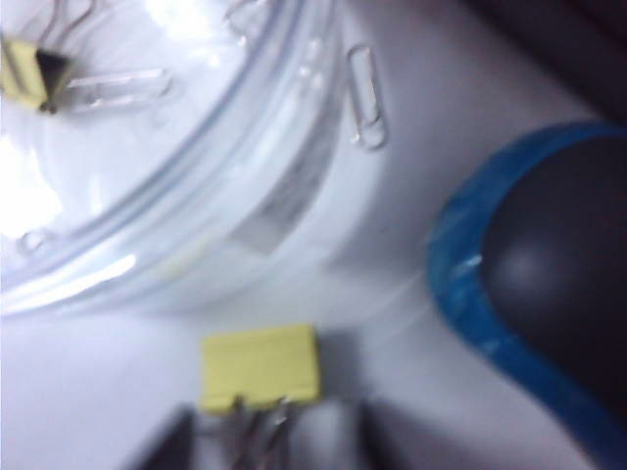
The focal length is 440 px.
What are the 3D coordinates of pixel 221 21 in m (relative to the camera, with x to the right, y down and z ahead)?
(-0.026, -0.057, 0.119)

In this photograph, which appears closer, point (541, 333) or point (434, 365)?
point (541, 333)

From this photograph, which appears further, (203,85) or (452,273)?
(203,85)

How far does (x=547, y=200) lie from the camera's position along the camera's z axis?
3.13 inches

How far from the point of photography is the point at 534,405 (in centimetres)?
10.3

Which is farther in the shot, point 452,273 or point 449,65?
point 449,65

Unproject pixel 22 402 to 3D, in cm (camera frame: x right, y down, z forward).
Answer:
(-7.5, 4.3, 11.2)

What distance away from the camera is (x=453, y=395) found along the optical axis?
4.11 inches

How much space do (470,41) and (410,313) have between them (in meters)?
0.071

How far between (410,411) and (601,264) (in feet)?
0.179

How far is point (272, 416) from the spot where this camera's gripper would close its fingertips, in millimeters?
12

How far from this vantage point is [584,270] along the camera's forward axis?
7.3cm

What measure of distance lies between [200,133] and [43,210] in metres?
0.045

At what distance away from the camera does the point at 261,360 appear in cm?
9.7

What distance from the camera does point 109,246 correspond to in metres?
0.107

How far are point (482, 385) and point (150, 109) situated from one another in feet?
0.353

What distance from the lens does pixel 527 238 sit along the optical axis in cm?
7.8

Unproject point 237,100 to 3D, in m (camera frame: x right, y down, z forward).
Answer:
(-0.021, -0.034, 0.115)

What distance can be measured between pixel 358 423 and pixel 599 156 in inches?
2.65

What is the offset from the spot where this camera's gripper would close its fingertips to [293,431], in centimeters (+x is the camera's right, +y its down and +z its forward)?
(0.3, 1.0, 1.0)

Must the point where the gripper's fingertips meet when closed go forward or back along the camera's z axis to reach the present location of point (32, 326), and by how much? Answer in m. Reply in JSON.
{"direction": "forward", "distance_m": 0.018}

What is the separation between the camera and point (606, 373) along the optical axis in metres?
0.071

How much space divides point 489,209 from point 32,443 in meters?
0.121

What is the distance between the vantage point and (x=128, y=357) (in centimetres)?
11.1

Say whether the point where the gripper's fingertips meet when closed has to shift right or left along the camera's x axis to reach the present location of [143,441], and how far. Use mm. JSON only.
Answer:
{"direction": "left", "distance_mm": 34}
